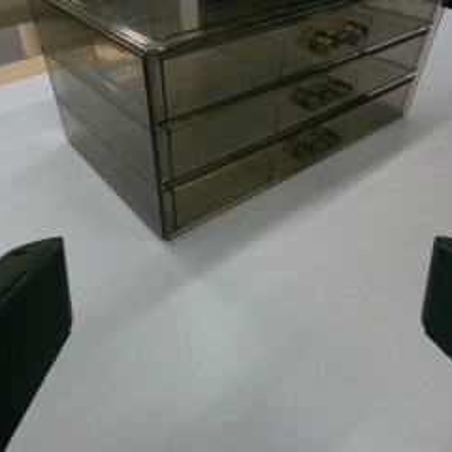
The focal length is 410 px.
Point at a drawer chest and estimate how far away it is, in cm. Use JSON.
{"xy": [215, 91], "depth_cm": 19.2}
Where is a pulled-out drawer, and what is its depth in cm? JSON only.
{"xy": [202, 193], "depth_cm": 22.5}
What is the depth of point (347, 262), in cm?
22.1
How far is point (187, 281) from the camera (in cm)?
21.0
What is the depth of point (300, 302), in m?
0.202
